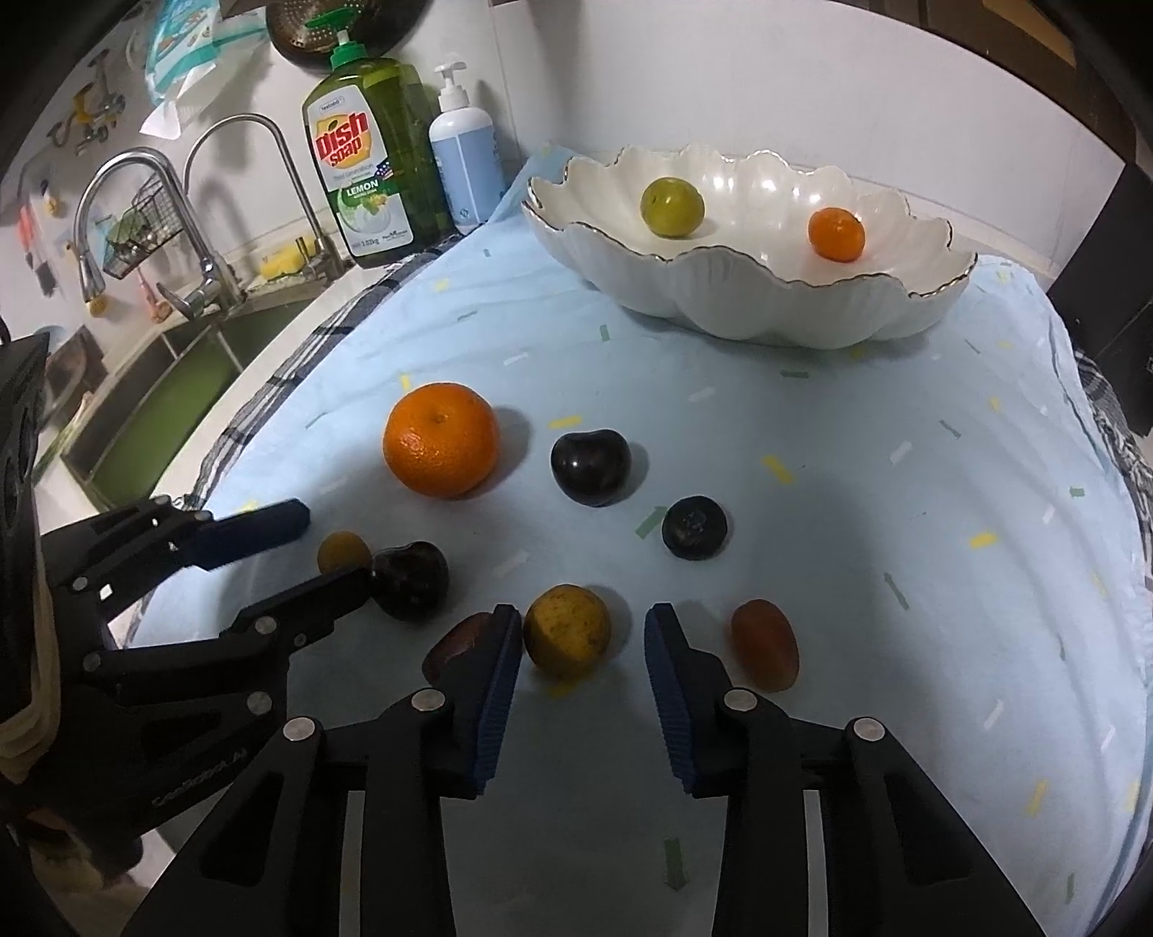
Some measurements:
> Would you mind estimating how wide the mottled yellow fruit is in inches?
1.0 inches.
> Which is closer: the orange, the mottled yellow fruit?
The mottled yellow fruit.
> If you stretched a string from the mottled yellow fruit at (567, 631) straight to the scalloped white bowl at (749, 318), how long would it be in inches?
5.7 inches.
